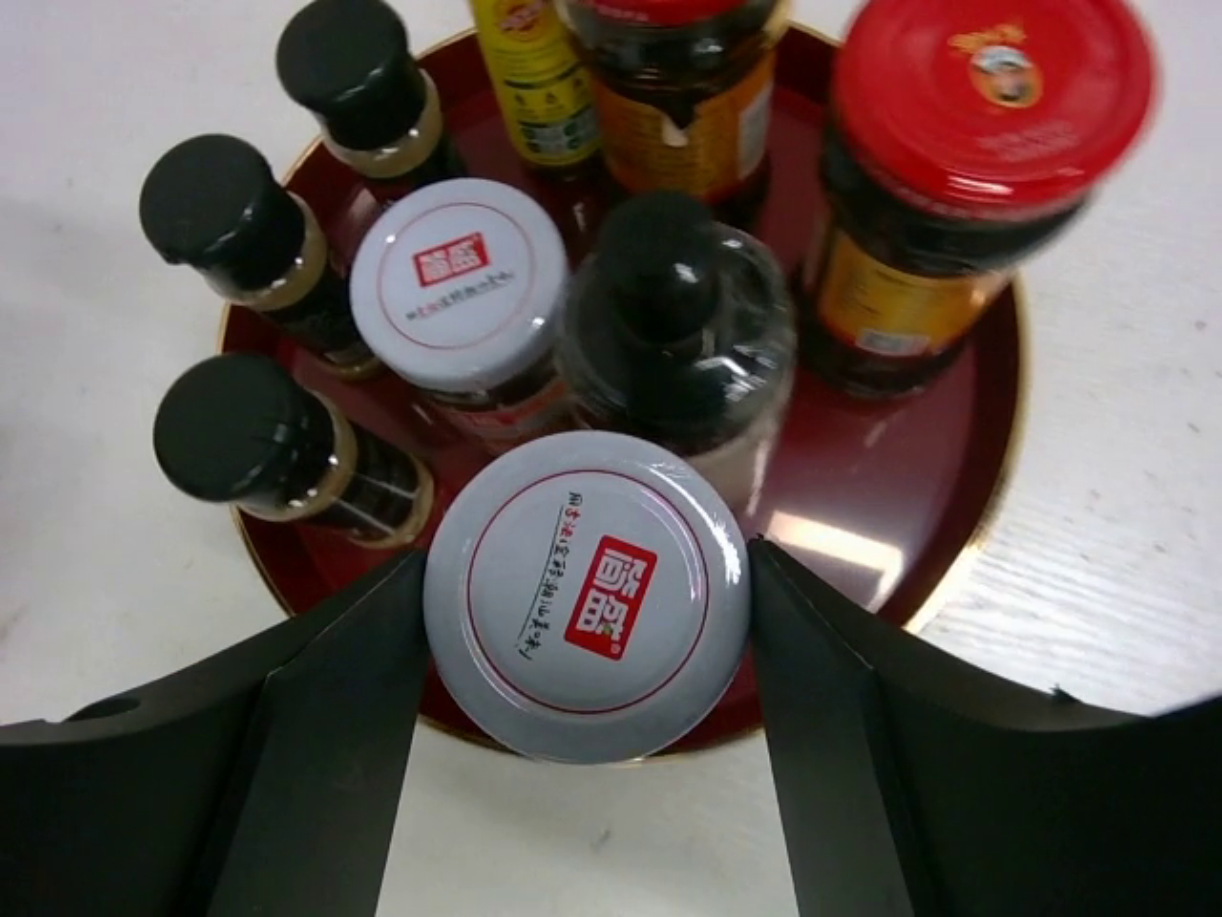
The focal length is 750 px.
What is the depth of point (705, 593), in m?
0.135
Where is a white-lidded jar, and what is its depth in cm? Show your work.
Pixel: (587, 577)
Opposite edges: (587, 432), (587, 763)
Span in the image = 763 - 432 = 331 px
Actual span ≈ 5.9 cm
Distance from the camera = focal length × actual span / span in the image = 750 × 5.9 / 331 = 13.4 cm
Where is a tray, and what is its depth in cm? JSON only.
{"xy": [881, 491], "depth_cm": 27.2}
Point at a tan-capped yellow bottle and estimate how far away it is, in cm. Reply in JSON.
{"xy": [541, 81], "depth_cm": 25.9}
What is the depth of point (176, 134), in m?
0.355
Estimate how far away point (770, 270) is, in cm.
17.8
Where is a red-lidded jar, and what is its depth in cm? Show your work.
Pixel: (982, 115)
Opposite edges: (820, 170), (1078, 211)
Span in the image = √((1078 - 820)² + (211 - 170)²) = 261 px
Actual span ≈ 5.7 cm
Distance from the camera = focal length × actual span / span in the image = 750 × 5.7 / 261 = 16.4 cm
